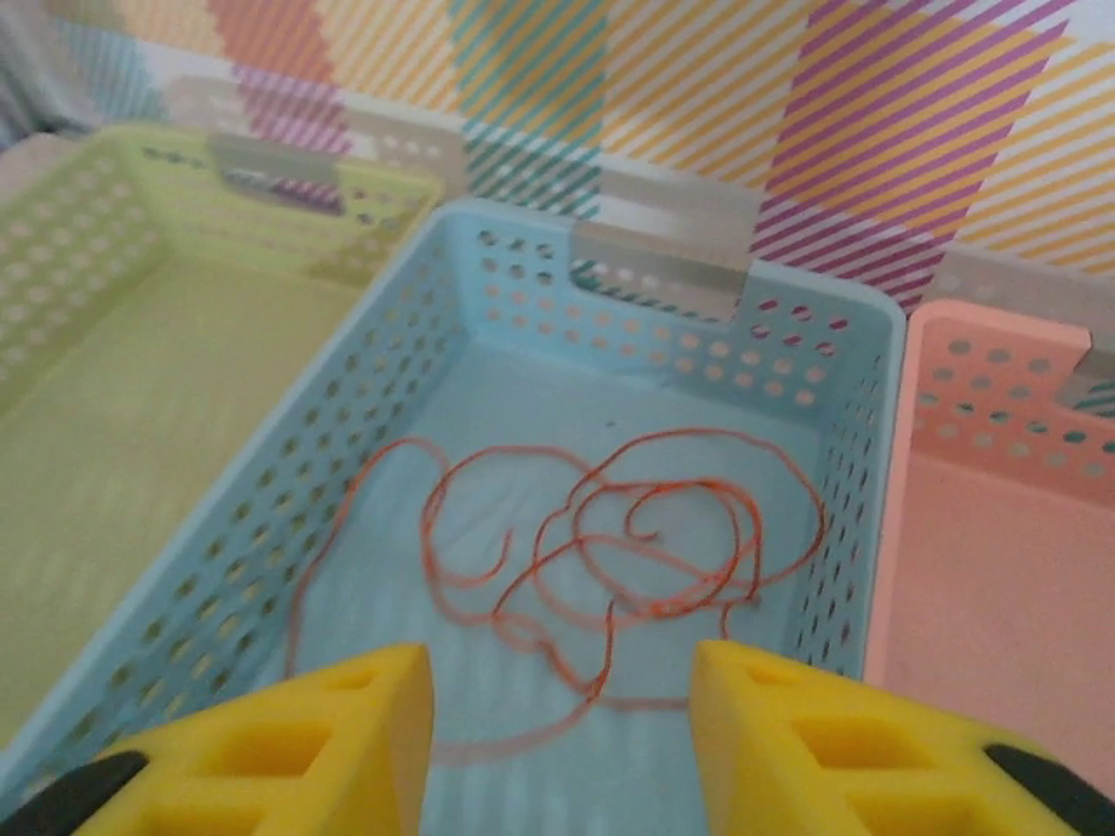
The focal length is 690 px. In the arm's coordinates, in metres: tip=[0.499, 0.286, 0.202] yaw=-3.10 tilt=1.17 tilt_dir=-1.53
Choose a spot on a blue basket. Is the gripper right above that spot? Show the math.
Blue basket: pixel (662, 272)
Going straight down, the gripper lands: below the image
Offset right in the image ≈ 0.047 m
Offset up in the image ≈ 0.213 m
Image right, in the arm's axes = (cos(yaw), sin(yaw)) = (cos(-3.10), sin(-3.10)) = (-0.999, -0.042)
Image up, in the arm's axes = (-sin(yaw), cos(yaw)) = (0.042, -0.999)
Move = offset right · image right + offset up · image up = 0.047 · (-0.999, -0.042) + 0.213 · (0.042, -0.999) = (-0.038, -0.215) m
New position = tip + move = (0.499, 0.286) + (-0.038, -0.215) = (0.461, 0.071) m
Length of the move = √((-0.038)² + (-0.215)²) = 0.218 m
Lined up (within 0.02 m)? 0.218 ≥ 0.02, so no
